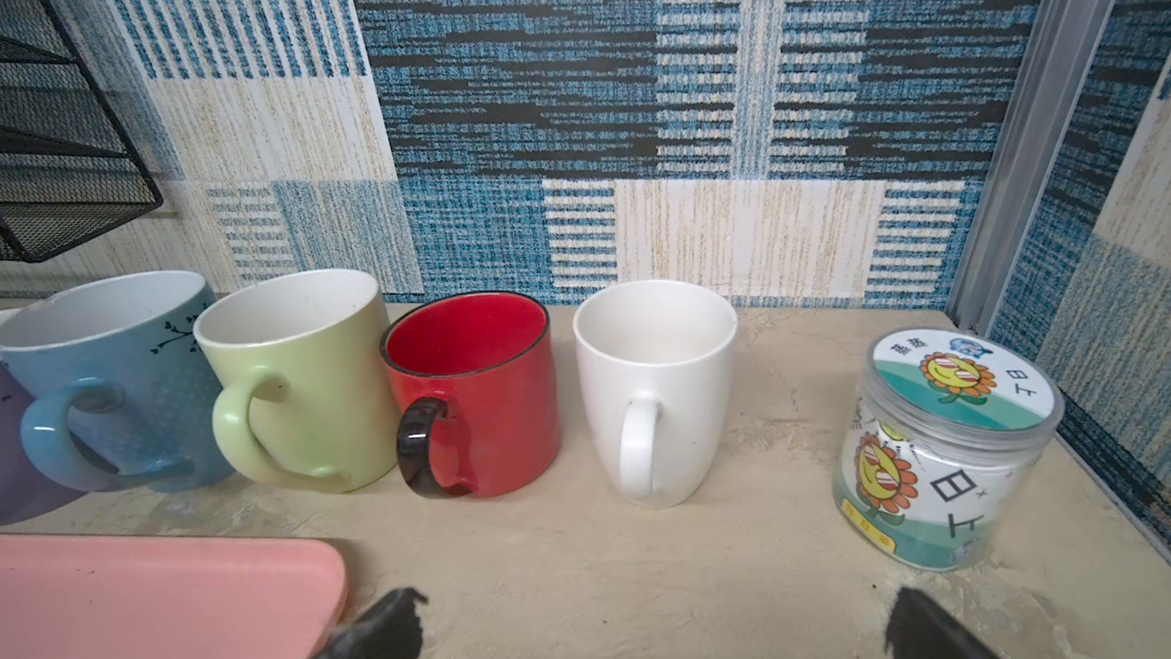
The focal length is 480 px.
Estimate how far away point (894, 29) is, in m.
0.392
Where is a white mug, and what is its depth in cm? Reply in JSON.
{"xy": [652, 328], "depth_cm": 27.8}
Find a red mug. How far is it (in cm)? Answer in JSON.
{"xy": [466, 349], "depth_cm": 30.5}
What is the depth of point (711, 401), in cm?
22.8
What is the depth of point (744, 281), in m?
0.500
